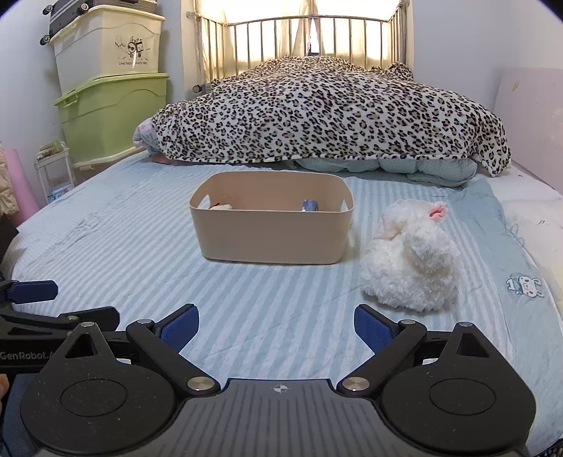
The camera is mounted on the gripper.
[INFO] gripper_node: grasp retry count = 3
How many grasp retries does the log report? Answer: The log reports 3 grasp retries.
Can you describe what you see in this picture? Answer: A bed with a striped sheet holds an open beige bin, a fluffy white item and a leopard-print blanket, with stacked storage boxes behind it and black gripper parts in the foreground.
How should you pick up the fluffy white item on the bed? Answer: Close the gripper gently around its soft body and lift it slowly, without pulling on the fluff.
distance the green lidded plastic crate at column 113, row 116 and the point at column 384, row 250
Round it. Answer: 56 inches
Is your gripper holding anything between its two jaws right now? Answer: No, nothing.
